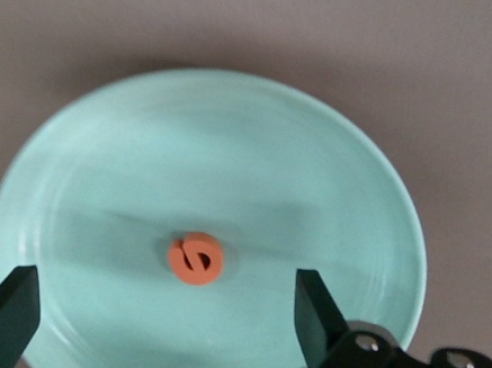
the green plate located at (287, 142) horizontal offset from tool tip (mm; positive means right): +51
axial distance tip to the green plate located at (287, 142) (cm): 3.8
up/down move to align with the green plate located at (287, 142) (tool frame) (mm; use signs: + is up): +46
